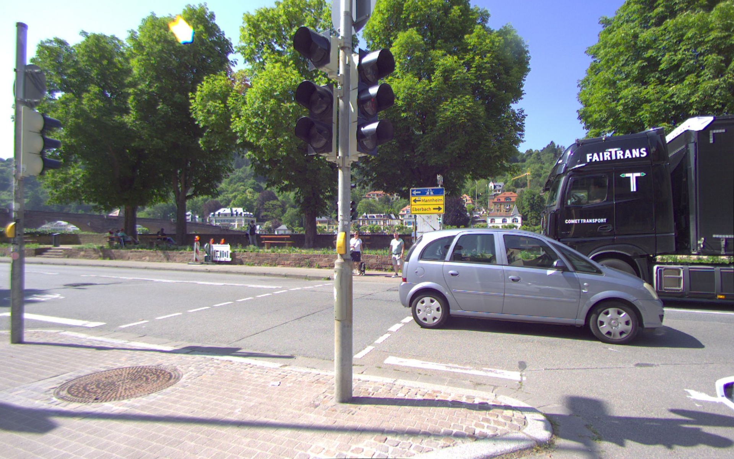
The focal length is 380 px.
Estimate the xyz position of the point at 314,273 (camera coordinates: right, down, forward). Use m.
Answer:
(-2.19, 1.58, 14.93)

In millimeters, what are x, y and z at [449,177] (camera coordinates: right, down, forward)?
(5524, -3688, 26219)

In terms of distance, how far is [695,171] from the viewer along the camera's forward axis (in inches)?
330

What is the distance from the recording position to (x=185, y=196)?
97.4 feet

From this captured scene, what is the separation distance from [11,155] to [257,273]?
10.9 meters

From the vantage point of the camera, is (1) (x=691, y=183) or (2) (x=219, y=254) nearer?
(1) (x=691, y=183)

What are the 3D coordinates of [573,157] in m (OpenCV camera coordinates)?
(4.99, -1.76, 9.24)

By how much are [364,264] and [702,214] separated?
7.54 metres

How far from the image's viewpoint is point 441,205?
15922mm

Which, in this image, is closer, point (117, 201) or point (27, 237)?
point (117, 201)

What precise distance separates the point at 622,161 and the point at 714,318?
144 inches

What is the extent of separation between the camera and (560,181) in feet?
30.5

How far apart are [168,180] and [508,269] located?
3384 cm

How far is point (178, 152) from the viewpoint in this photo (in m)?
26.3

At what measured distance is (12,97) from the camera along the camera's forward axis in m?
4.96

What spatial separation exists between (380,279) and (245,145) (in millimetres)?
20275

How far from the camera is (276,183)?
1024 inches

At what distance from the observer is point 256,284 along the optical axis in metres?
11.4

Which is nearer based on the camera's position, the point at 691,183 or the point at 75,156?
the point at 691,183

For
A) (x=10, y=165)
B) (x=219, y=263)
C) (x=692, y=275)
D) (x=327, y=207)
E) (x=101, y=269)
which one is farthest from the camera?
(x=327, y=207)

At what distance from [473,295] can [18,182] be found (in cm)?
660

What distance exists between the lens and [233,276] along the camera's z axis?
13.7 meters

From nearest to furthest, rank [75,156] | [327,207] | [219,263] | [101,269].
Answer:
1. [101,269]
2. [219,263]
3. [327,207]
4. [75,156]
